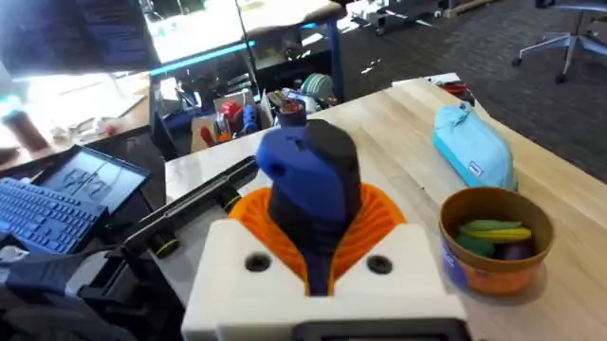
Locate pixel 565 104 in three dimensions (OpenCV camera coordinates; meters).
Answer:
(1.706, -0.404, 2.287)

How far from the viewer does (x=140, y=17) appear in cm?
130.7

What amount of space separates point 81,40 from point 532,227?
1524 mm

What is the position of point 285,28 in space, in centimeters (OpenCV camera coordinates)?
(-13.3, -84.4, 213.6)

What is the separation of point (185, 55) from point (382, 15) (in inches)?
106.35

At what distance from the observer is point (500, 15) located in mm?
3692

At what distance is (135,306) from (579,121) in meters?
2.602

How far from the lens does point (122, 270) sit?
1.263ft

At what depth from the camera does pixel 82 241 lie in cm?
73.4

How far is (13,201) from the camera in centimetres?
87.3

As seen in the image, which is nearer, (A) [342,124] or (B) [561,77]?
(A) [342,124]

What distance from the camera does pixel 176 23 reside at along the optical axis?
2.116m

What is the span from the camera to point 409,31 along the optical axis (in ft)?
12.305

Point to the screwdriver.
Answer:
[308, 180]

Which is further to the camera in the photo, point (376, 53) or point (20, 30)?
point (376, 53)

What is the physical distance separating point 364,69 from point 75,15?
7.864 feet

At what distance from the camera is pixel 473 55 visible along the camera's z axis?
3.056 metres

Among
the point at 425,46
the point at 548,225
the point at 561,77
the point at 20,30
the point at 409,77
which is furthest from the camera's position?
the point at 425,46
